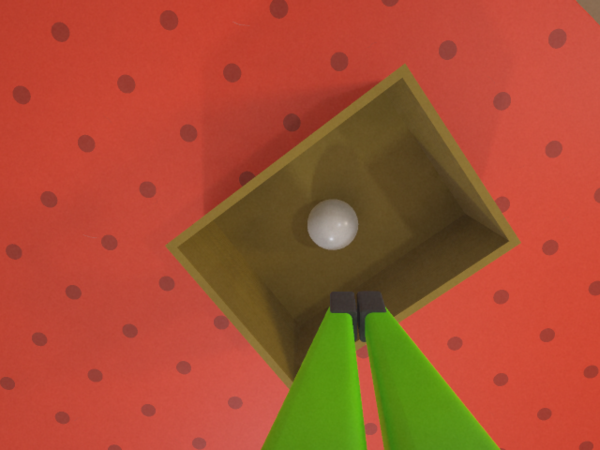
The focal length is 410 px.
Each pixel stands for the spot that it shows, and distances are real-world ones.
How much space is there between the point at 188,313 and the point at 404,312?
0.197m

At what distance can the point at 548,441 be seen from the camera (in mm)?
380

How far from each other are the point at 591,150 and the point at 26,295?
0.492 metres

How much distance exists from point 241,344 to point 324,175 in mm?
171

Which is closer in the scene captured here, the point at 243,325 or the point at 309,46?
the point at 243,325

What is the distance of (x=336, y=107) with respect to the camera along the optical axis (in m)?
0.319

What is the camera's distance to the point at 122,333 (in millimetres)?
376

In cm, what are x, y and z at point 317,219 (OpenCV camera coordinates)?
(1.4, -0.4, 30.3)

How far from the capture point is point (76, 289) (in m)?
0.368

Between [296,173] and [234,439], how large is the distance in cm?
26.4

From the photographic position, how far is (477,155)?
0.321m

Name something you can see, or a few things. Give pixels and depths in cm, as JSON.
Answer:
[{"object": "ball", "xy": [333, 224], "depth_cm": 29.8}, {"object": "bin", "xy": [395, 243], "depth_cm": 33.9}]

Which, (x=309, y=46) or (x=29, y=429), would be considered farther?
(x=29, y=429)

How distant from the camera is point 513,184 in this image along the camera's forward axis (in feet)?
1.066

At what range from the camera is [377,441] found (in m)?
0.390

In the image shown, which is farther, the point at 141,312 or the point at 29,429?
the point at 29,429

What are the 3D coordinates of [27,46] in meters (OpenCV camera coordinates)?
(-0.206, -0.136, 0.322)

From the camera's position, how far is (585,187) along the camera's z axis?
322 millimetres
